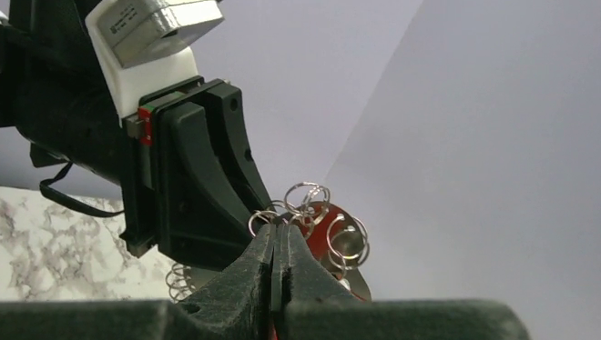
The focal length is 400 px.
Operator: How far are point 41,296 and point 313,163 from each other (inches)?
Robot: Roughly 26 in.
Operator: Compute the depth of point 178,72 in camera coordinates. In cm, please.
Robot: Roughly 22 cm.
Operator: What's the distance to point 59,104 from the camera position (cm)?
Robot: Roughly 24 cm.
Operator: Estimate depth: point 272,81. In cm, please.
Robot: Roughly 83 cm.
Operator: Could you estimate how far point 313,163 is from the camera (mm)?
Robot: Roughly 1009 mm.
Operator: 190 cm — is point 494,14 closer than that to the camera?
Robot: Yes.
